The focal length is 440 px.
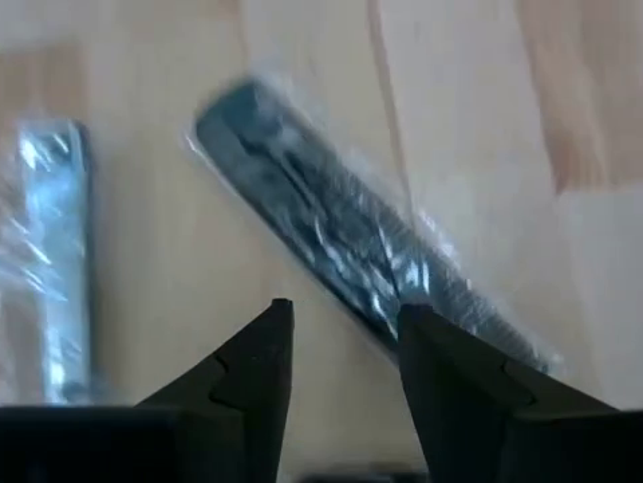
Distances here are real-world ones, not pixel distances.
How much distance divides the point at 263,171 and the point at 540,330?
92mm

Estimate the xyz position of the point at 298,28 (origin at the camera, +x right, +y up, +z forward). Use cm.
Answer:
(-0.7, 6.7, 13.6)

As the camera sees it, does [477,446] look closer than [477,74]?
Yes

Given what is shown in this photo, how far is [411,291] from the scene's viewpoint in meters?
0.12

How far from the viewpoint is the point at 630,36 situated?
138 mm

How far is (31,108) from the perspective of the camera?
0.13m

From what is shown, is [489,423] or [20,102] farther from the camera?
[20,102]

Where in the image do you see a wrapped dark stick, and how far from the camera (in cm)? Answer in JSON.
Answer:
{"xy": [365, 270], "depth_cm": 12.5}

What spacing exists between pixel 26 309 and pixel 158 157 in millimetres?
59

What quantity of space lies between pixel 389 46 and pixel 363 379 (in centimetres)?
10.1

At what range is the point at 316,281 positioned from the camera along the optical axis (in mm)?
126

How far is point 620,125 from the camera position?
135 mm

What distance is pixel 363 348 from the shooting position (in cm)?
12.3

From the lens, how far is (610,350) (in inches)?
4.95

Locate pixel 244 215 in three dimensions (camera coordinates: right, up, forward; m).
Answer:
(-0.023, 0.008, 0.128)

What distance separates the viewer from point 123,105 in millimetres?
132
